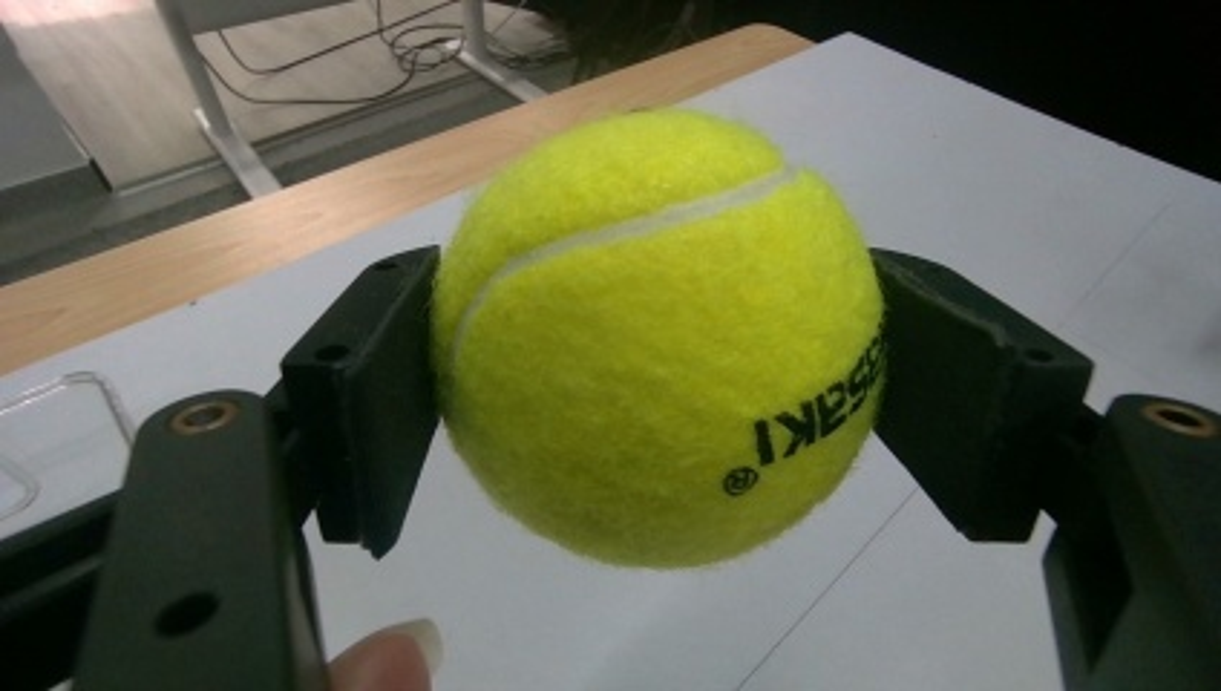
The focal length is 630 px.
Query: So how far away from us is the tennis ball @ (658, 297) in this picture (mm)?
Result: 77
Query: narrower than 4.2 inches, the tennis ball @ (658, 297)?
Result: Yes.
